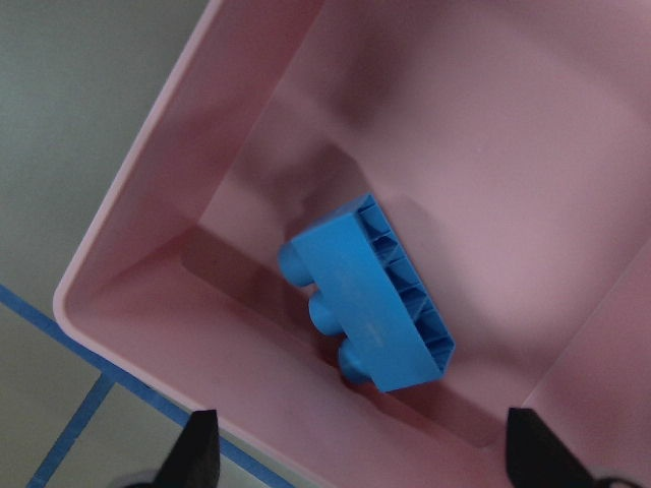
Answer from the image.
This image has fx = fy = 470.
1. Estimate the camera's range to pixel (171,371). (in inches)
7.6 inches
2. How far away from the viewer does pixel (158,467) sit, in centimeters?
30.4 centimeters
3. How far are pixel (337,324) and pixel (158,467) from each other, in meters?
0.161 meters
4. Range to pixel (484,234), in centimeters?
26.6 centimeters
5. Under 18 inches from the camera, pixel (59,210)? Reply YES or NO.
YES
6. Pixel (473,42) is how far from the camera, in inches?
9.9 inches
